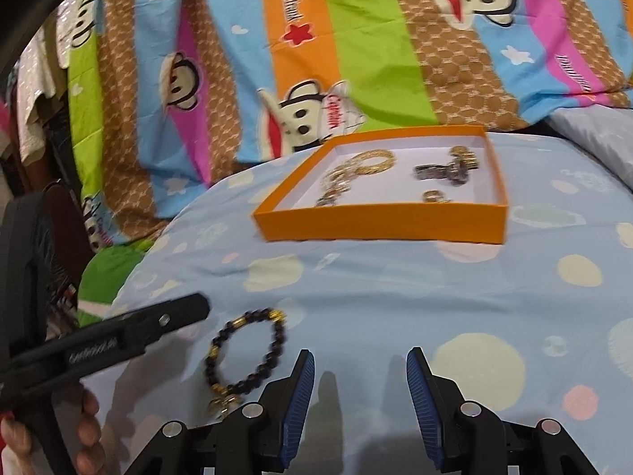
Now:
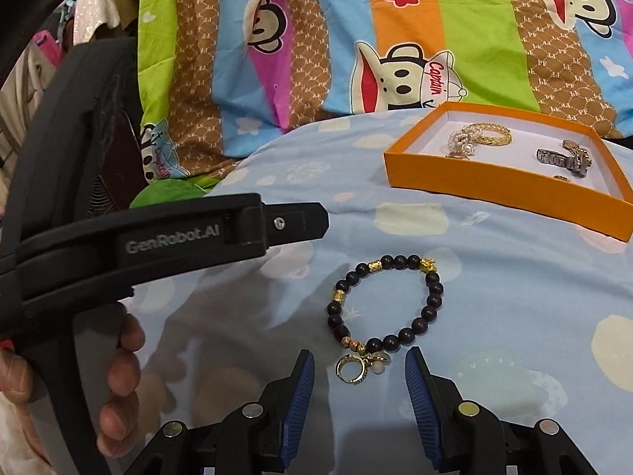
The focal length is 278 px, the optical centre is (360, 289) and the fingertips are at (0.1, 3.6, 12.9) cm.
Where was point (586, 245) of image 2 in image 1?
[445, 261]
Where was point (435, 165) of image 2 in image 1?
[297, 216]
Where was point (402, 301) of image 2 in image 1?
[256, 349]
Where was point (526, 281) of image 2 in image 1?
[363, 316]
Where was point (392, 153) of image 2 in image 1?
[260, 213]
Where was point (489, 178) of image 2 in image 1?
[347, 218]
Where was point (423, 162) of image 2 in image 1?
[287, 216]
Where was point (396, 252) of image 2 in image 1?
[255, 307]
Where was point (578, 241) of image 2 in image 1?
[435, 260]
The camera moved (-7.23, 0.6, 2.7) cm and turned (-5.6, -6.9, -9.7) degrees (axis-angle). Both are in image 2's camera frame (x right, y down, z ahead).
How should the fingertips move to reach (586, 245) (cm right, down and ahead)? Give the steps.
In image 1: (445, 261)
Lens distortion: too large to triangulate
Depth ≈ 13.8 cm
Right of the camera ≈ 15.1 cm
Down from the camera ≈ -3.0 cm
From the fingertips = (right, down, depth) - fingertips = (15.1, -3.0, 13.8) - (0.1, 3.6, 12.9) = (15.0, -6.6, 0.9) cm
Is that point where the fingertips would close? no
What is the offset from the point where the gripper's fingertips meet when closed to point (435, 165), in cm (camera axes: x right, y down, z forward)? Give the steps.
In image 1: (297, 216)
Lens distortion: too large to triangulate
Depth ≈ 18.4 cm
Right of the camera ≈ 5.5 cm
Down from the camera ≈ -9.1 cm
From the fingertips = (right, down, depth) - fingertips = (5.5, -9.1, 18.4) - (0.1, 3.6, 12.9) = (5.4, -12.7, 5.5) cm
Is that point where the fingertips would close? no
